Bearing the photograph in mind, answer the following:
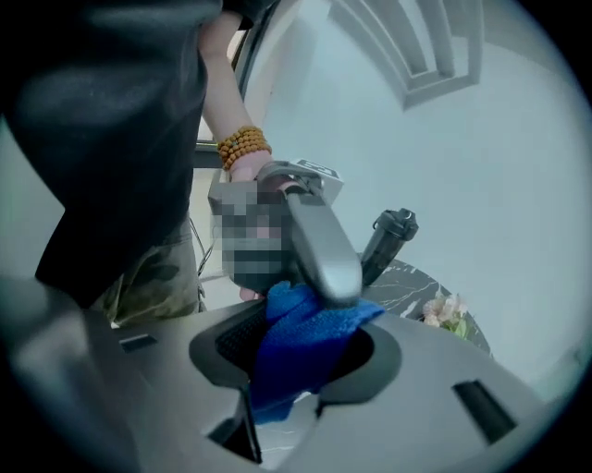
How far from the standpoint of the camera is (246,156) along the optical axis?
0.167 metres

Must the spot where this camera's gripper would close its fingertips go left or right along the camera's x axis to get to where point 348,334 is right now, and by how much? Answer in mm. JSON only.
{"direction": "right", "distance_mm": 32}

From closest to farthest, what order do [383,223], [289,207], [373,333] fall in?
[373,333] < [289,207] < [383,223]

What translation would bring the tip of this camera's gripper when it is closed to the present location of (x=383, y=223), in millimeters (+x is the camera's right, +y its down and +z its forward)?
(201, -80, 178)

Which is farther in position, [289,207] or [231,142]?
[231,142]

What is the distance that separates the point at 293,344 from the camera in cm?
6.5

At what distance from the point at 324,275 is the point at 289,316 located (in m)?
0.028

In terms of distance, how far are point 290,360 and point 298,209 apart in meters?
0.093

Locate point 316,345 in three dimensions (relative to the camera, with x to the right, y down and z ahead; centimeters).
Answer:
(1.0, 5.8, 6.1)

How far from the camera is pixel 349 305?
0.060 metres

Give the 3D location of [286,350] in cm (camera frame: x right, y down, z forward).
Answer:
(-0.6, 6.4, 6.4)

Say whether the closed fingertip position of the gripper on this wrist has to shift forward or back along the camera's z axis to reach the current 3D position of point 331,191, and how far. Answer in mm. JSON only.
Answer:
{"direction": "forward", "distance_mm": 40}

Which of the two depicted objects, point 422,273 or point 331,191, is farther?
point 422,273

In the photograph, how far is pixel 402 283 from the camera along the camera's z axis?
0.391m

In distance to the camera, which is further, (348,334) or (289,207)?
(289,207)

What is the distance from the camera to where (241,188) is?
0.400ft

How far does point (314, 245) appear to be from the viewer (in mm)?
75

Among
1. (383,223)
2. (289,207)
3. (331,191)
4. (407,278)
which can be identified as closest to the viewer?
(289,207)

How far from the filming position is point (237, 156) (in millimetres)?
168

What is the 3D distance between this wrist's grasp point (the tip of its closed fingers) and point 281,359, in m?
0.046

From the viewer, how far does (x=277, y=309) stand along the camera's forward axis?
0.085 meters

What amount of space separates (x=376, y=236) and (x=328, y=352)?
0.307 metres

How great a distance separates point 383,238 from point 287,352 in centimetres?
31.1

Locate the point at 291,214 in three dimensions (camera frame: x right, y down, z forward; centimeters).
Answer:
(-0.3, -1.3, 9.1)

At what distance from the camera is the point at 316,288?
6.7 centimetres

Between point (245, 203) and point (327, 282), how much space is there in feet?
0.308

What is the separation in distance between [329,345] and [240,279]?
93mm
